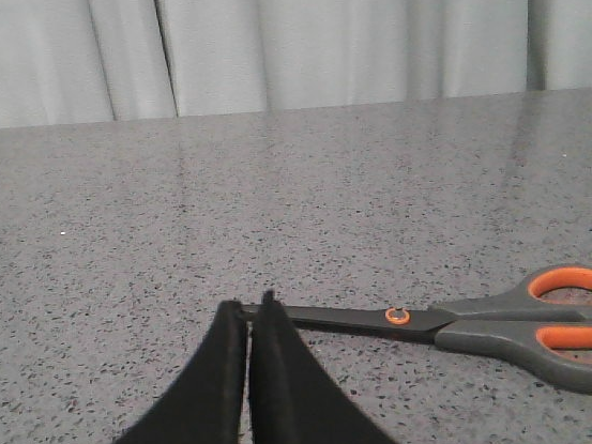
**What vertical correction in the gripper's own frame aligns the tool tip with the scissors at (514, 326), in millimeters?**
62 down

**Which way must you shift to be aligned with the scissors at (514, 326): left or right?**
right

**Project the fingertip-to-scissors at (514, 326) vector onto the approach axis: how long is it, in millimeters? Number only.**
92

